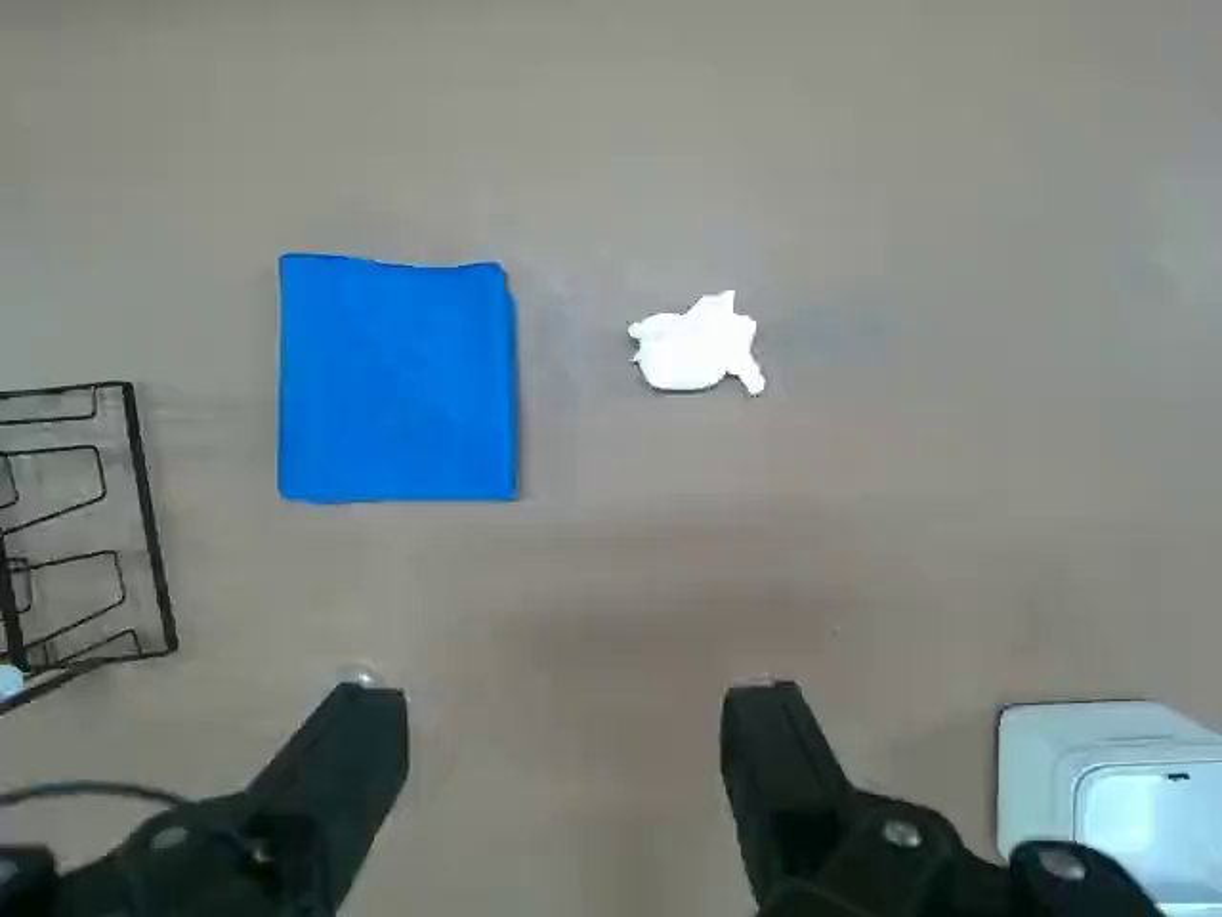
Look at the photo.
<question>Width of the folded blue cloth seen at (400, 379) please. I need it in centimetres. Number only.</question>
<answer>18.5</answer>
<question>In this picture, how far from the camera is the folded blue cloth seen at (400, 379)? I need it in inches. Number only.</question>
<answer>22.2</answer>
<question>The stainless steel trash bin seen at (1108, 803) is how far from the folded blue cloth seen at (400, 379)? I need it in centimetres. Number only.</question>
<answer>62.7</answer>
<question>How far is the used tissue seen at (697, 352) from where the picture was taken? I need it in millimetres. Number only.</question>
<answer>577</answer>
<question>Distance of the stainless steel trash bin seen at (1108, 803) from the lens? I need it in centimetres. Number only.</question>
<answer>55.4</answer>
